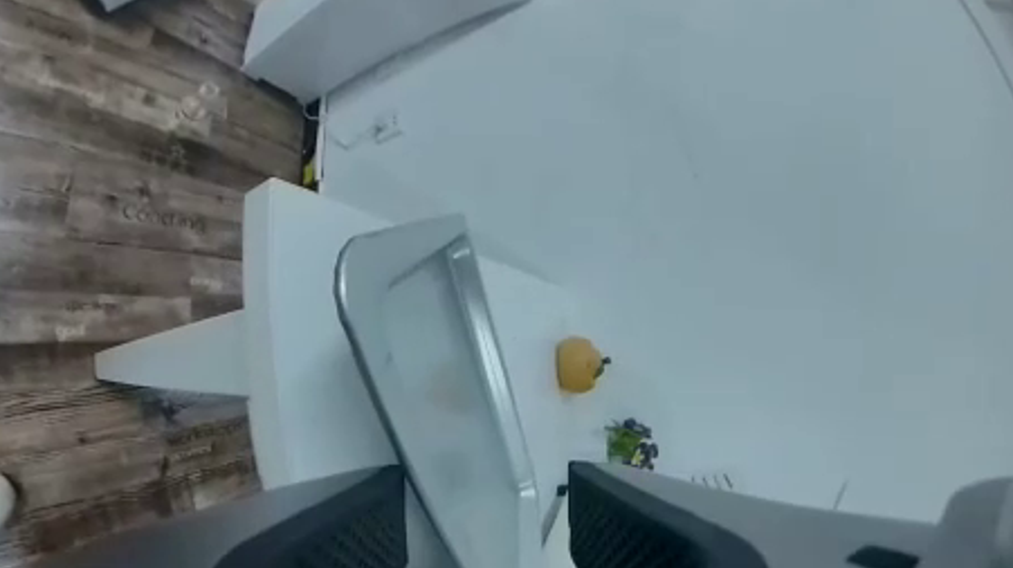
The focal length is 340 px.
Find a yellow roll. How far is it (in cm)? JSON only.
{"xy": [580, 367], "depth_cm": 54.6}
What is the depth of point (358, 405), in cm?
15.9
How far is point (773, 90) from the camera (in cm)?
51.5
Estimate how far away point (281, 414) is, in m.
0.12
